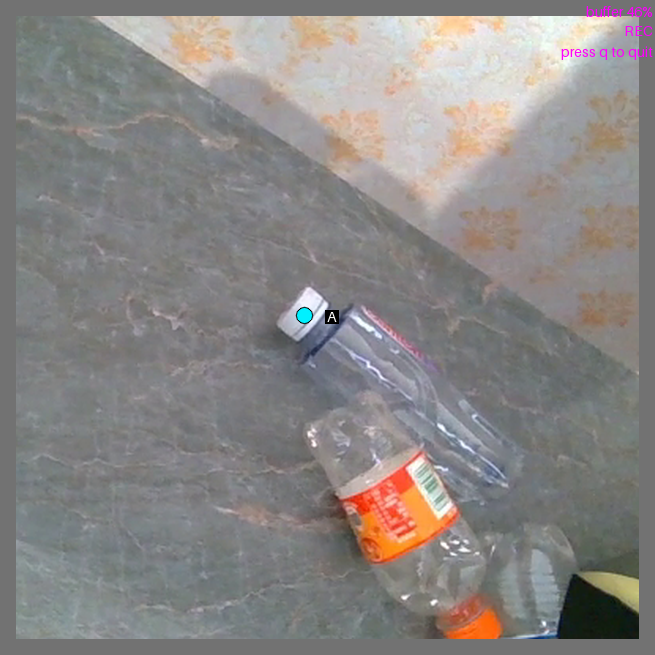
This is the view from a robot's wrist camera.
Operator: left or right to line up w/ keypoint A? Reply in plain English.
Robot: Pretty sure it's right.
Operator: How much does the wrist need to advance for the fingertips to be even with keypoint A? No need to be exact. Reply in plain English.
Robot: That'd be 11 inches.
